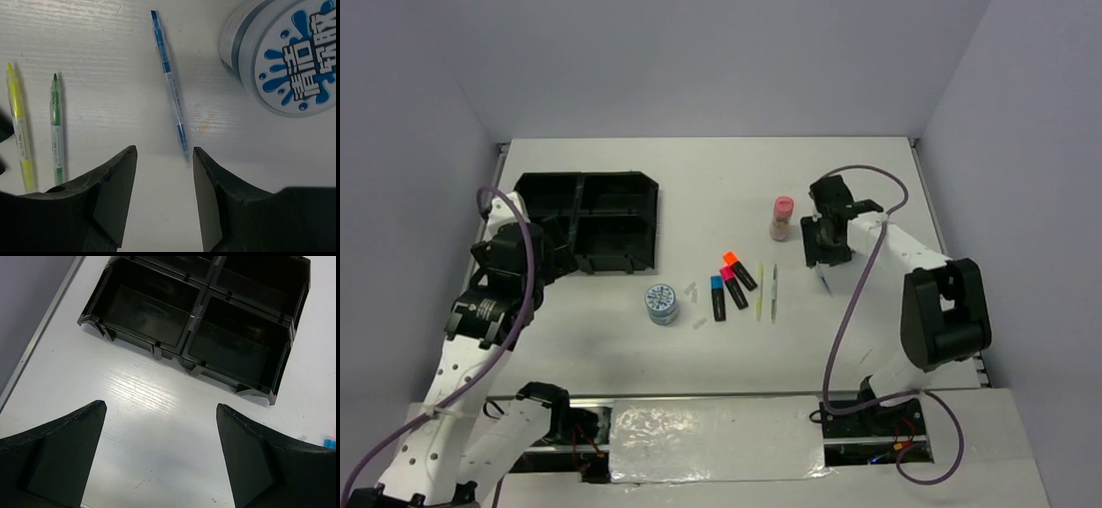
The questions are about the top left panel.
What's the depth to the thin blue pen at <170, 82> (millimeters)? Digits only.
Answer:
181
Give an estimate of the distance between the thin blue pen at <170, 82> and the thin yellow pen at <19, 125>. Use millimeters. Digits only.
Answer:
142
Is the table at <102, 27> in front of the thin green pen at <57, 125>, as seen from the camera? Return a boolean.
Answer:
True
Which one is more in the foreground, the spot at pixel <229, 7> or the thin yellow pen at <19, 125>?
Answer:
spot at pixel <229, 7>
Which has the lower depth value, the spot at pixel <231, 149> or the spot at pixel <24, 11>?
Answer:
spot at pixel <24, 11>
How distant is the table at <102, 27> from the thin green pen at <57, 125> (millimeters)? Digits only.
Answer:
97
